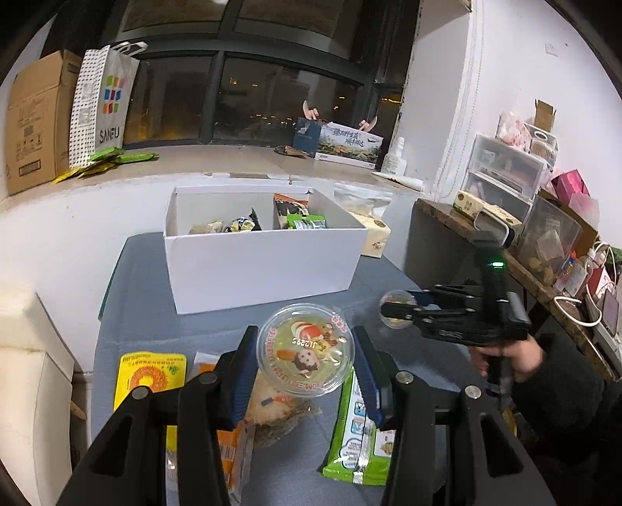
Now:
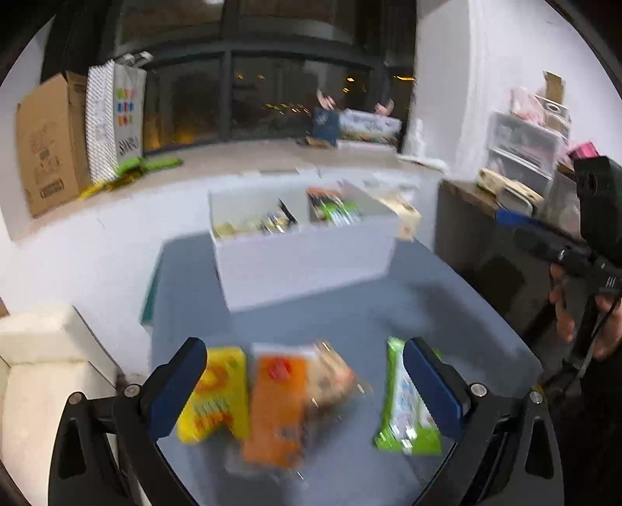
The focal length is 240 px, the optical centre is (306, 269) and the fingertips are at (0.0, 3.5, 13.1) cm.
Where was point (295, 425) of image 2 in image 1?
[231, 443]
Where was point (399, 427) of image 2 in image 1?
[350, 456]
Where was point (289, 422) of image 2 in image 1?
[225, 439]
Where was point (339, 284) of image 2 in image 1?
[298, 296]
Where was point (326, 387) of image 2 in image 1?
[268, 403]
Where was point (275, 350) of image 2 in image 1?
[216, 359]
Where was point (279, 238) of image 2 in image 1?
[233, 238]
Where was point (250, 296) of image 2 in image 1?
[201, 299]
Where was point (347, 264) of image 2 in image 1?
[306, 275]
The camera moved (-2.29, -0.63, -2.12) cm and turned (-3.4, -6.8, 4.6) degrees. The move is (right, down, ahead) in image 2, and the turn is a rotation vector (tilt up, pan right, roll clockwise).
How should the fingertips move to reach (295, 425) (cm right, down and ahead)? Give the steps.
Match in image 1: (231, 443)
Lens distortion: too large to triangulate
Depth by eye ≈ 19.6 cm
Right of the camera ≈ -1.1 cm
Down from the camera ≈ 15.1 cm
Offset = (right, down, depth) - fingertips = (-1.1, 15.1, 19.6) - (0.0, 3.5, 13.1) = (-1.1, 11.6, 6.5) cm
Would the fingertips close on that exact spot? no
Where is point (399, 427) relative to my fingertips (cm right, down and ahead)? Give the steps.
Match in image 1: (350, 456)
Lens distortion: too large to triangulate
Depth by eye ≈ 19.7 cm
Right of the camera ≈ 9.7 cm
Down from the camera ≈ 16.6 cm
Offset = (right, down, depth) - fingertips = (9.7, 16.6, 19.7) - (0.0, 3.5, 13.1) = (9.7, 13.1, 6.6) cm
Would the fingertips close on that exact spot? no
